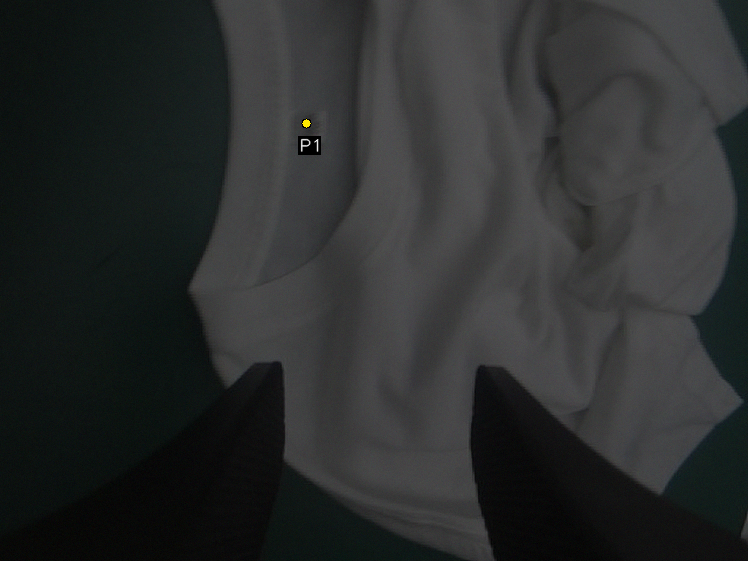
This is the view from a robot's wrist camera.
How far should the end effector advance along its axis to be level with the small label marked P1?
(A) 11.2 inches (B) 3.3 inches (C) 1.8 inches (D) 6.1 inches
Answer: D
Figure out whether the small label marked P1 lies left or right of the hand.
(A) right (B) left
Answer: B
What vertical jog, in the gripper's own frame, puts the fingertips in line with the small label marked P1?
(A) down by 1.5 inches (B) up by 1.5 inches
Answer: B
